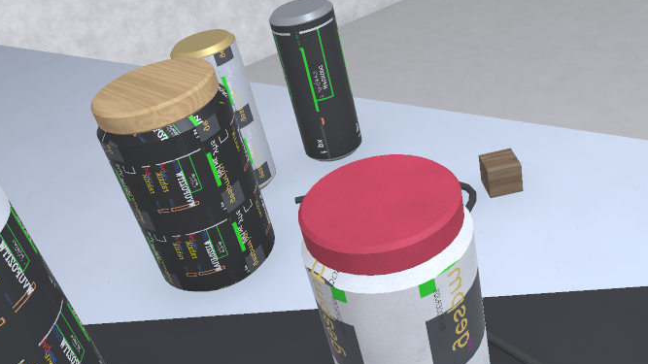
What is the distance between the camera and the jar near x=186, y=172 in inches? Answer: 15.8 inches.
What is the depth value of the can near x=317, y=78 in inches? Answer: 20.7 inches.
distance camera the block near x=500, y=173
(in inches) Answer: 18.4 inches.
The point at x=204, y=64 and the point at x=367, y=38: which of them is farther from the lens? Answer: The point at x=367, y=38.
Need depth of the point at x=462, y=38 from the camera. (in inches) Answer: 102.7 inches.
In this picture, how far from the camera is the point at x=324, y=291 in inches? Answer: 10.7 inches.
